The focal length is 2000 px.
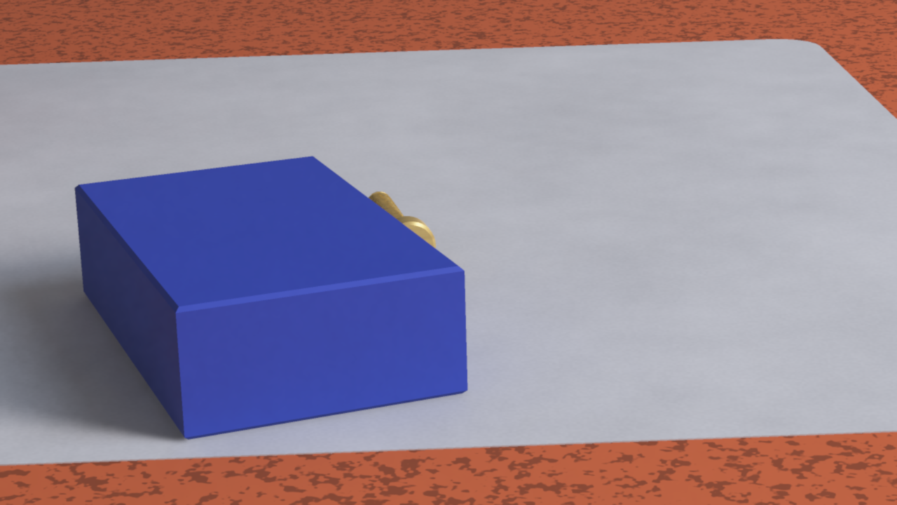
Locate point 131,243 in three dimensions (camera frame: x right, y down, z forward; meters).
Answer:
(-0.059, -0.002, 0.373)

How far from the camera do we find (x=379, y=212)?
15.26 inches

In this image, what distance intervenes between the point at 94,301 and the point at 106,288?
0.016m

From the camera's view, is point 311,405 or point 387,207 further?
point 387,207

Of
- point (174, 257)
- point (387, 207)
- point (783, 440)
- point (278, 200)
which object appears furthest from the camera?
point (387, 207)

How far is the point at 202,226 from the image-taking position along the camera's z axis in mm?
382

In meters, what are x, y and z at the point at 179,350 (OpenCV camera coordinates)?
(-0.046, 0.017, 0.338)

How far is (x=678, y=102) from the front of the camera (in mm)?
575

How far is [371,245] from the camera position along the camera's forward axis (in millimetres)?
367

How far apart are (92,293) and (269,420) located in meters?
0.079

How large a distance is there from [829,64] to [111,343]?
301 millimetres

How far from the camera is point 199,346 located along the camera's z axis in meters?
0.340

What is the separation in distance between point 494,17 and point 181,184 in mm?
313

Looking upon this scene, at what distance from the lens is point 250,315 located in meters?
0.341

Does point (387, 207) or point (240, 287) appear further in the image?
point (387, 207)

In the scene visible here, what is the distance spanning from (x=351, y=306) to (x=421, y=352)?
1.6 centimetres

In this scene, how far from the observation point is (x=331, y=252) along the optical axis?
36.4cm

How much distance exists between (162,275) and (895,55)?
34.2 cm

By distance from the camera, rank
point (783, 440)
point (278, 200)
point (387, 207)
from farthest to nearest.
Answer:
point (387, 207), point (278, 200), point (783, 440)

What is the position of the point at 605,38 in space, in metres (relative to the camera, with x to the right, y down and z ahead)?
(0.052, -0.071, 0.666)

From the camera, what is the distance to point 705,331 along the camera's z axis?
0.390 m

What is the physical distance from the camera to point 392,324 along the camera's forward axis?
35.2 cm
